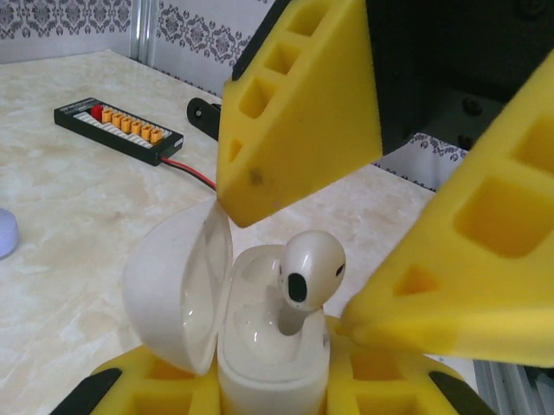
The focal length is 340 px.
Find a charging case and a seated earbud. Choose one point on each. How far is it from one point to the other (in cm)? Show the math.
Charging case: pixel (260, 346), depth ~ 6.1 cm
Seated earbud: pixel (312, 272), depth ~ 7.1 cm
Difference in the image plane ~ 1.6 cm
Depth difference = 7.1 - 6.1 = 1.0 cm
Distance = sqrt(difference in the image plane**2 + depth difference**2) = sqrt(1.6**2 + 1.0**2) = 1.9 cm
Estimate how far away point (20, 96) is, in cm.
44.7
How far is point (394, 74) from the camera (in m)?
0.101
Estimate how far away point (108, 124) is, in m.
0.420
